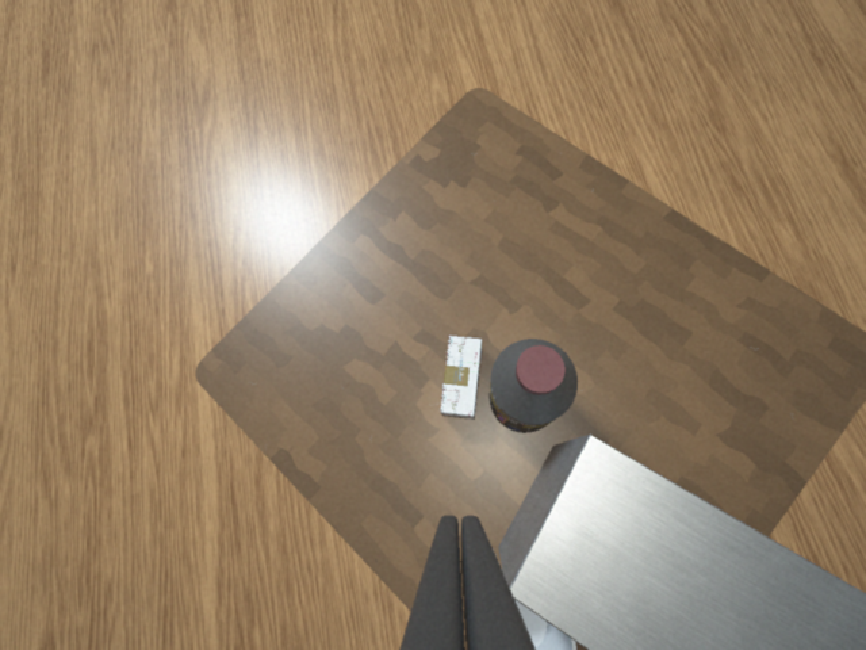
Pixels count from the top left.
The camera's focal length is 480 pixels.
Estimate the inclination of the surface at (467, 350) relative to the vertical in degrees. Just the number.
90
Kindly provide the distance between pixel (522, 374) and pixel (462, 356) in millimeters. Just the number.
120
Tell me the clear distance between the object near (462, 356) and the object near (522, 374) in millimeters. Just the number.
11
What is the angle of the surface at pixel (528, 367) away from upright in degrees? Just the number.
90
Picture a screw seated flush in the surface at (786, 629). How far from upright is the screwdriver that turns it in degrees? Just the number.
0
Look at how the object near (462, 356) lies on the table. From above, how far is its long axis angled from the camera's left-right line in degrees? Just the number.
83
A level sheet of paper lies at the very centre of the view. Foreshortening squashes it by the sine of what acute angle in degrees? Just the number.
73
